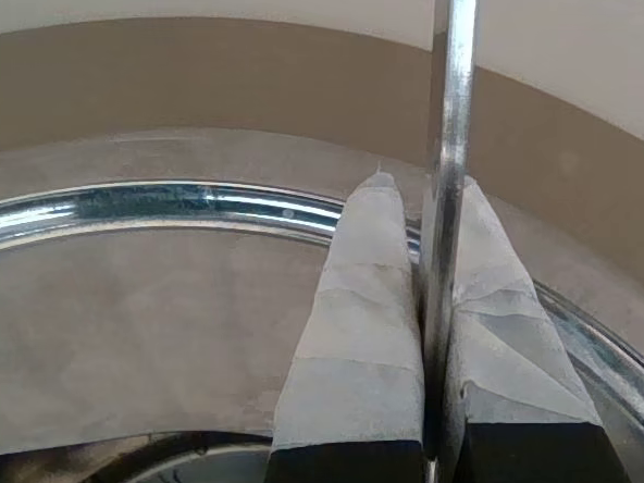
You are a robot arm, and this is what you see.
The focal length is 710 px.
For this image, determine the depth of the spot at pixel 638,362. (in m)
0.132 meters
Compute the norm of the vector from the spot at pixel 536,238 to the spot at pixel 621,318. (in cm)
2.3 centimeters
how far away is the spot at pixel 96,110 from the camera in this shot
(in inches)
6.1 inches
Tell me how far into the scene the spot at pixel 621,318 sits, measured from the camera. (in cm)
13.6 centimeters
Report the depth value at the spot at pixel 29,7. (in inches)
6.7 inches
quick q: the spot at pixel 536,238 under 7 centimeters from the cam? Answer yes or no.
no
